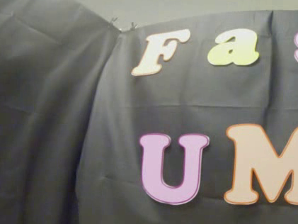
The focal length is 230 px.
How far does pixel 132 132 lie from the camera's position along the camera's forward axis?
40.06 inches

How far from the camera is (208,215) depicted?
27.78 inches

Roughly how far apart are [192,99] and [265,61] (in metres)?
0.34

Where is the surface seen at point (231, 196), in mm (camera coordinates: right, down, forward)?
(259, 318, 683)

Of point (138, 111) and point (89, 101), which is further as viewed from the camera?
point (89, 101)

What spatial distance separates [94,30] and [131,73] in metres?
0.46

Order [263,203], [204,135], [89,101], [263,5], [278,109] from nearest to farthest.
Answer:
[263,203] → [278,109] → [204,135] → [89,101] → [263,5]

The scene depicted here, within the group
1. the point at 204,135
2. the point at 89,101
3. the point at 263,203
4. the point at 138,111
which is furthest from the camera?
the point at 89,101

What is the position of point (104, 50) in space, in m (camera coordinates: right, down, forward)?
(-0.300, -0.428, 1.367)

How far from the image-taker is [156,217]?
0.81 meters

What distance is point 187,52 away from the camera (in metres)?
1.05

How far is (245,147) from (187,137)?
0.23 metres

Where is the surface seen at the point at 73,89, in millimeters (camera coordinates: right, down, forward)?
(-408, -143, 1175)

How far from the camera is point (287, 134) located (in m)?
0.66

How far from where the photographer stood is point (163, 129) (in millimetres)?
936

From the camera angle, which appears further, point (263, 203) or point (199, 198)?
point (199, 198)

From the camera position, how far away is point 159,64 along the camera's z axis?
1.11 metres

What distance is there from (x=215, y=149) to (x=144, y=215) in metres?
0.42

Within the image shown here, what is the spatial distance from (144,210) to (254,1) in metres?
1.96

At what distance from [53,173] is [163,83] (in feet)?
2.24

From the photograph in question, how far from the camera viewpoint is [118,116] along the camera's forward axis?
1.10 m

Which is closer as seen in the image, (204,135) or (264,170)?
(264,170)

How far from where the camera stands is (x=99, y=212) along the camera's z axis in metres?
0.95
